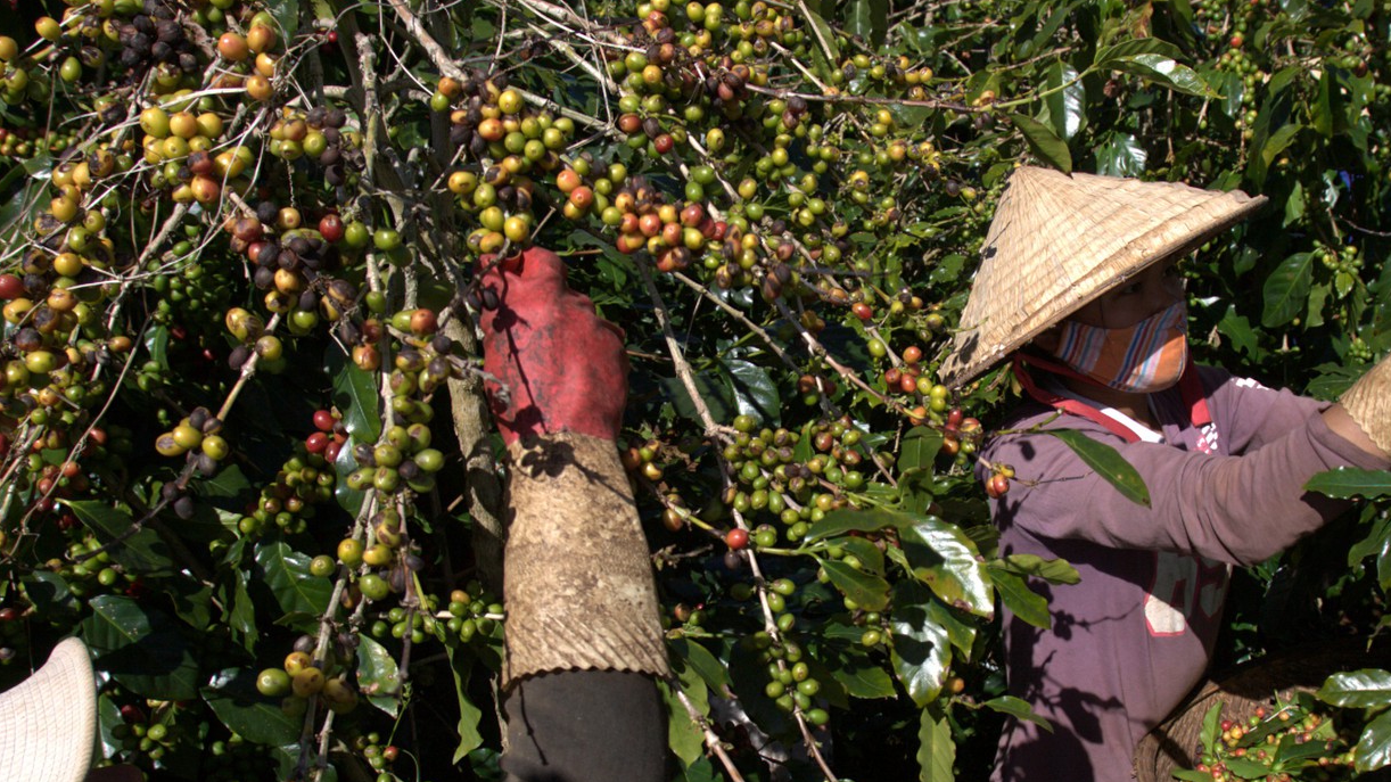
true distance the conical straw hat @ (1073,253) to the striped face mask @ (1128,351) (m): 0.17
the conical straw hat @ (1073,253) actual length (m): 0.40
